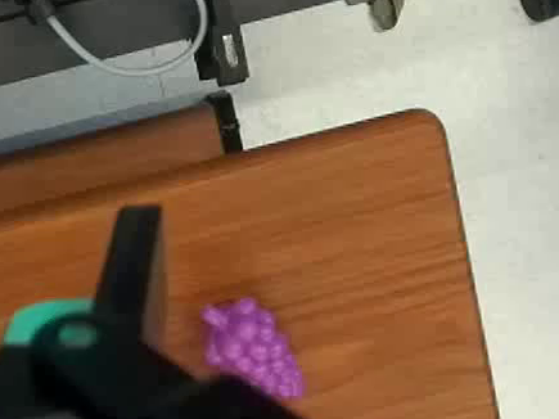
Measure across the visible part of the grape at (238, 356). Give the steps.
Real span: about 5.0 cm
Opposite edges: (206, 364), (290, 344)
Span in the image = sqrt((290 - 206)^2 + (364 - 344)^2) = 86 px
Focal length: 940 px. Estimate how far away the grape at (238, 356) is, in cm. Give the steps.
Depth = focal length * real span / span in the image = 940 * 5.0 / 86 = 54.7 cm
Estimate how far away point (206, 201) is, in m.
0.553
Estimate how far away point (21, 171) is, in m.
0.677
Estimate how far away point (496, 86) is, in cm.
146.4
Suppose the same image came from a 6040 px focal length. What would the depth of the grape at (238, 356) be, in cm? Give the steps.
Depth = focal length * real span / span in the image = 6040 * 5.0 / 86 = 351.2 cm
